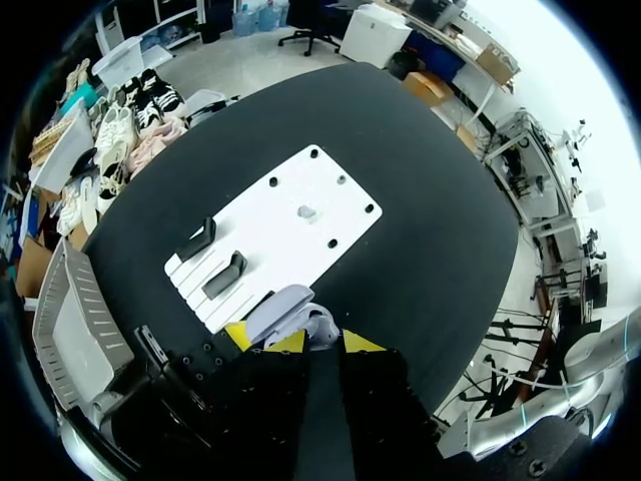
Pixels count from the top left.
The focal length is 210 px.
the case at (285,310) compared to the spot at (464,301), nearer:
the case at (285,310)
estimated 3D distance, the board at (291,214) to the spot at (169,188):
0.21 m
